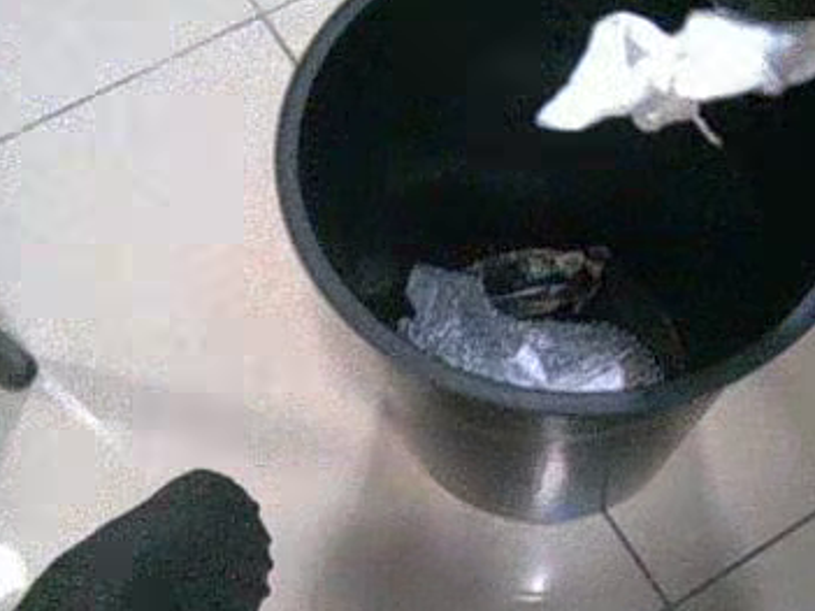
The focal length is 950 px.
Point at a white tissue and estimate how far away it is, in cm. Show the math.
Location: (648, 75)
Endpoints: (687, 22), (689, 119)
Size in pixels = √((689 − 687)² + (119 − 22)²) = 97 px
True size ≈ 3.2 cm
Depth = focal length × true size / size in pixels = 950 × 3.2 / 97 = 31.3 cm
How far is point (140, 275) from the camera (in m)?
0.64
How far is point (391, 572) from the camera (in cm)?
57.3
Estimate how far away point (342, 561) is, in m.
0.57
